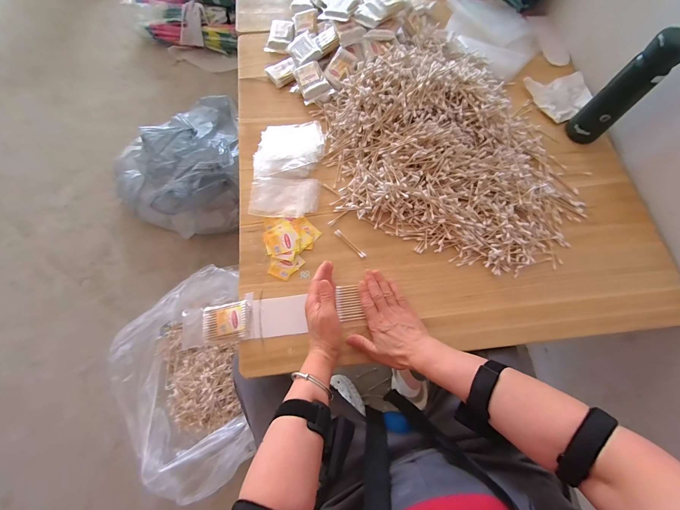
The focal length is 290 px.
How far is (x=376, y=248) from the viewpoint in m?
0.514

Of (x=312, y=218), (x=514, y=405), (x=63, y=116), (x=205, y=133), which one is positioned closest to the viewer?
(x=514, y=405)

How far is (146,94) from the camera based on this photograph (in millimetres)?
1258

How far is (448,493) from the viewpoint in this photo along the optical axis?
31.0 centimetres

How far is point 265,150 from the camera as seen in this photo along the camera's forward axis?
1.831ft

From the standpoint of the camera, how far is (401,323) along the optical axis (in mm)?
450

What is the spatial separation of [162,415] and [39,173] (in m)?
1.063

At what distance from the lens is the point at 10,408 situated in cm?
89.8

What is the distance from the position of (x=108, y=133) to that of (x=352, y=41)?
117.8 centimetres

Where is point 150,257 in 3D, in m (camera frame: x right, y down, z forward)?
(-0.677, 0.009, 1.040)

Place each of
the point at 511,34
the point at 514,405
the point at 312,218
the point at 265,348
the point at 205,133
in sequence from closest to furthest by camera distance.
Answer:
1. the point at 514,405
2. the point at 265,348
3. the point at 312,218
4. the point at 511,34
5. the point at 205,133

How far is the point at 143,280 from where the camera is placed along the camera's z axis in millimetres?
1038

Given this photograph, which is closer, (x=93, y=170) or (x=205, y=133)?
(x=205, y=133)

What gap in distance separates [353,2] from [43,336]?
1.423 metres

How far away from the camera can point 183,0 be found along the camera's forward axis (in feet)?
4.124

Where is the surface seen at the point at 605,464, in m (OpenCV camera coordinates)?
(0.227, 0.179, 0.248)

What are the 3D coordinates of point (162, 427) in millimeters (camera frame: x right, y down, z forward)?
(-445, 433, 730)

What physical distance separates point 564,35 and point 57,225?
66.56 inches

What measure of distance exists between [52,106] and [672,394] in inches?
80.09

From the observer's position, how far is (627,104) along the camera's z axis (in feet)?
1.546

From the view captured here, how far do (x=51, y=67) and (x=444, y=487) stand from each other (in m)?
1.916

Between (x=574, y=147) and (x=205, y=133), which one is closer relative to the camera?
(x=574, y=147)

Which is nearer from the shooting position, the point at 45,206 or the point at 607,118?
the point at 607,118
